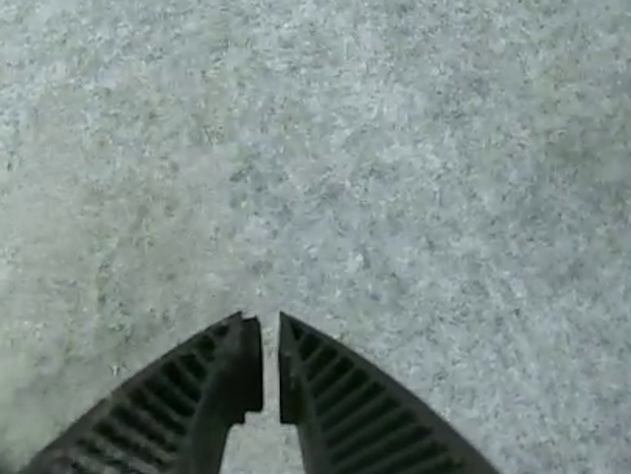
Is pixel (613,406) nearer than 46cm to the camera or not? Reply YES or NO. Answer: YES
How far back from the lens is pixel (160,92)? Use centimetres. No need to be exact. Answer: 30cm
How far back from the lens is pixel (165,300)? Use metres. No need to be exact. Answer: 0.29m
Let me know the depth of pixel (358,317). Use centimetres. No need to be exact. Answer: 27cm
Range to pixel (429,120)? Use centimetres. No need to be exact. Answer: 27cm
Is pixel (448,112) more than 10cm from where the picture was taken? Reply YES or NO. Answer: YES
